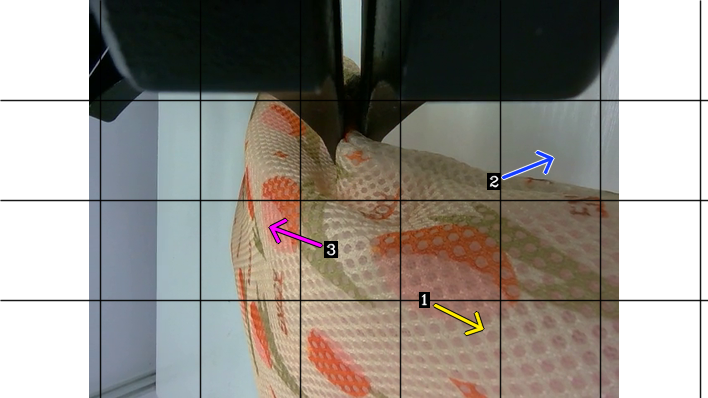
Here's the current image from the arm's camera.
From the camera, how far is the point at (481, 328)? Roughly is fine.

6 cm.

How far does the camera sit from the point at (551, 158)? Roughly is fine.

15 cm.

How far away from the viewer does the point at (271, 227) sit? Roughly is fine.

10 cm.

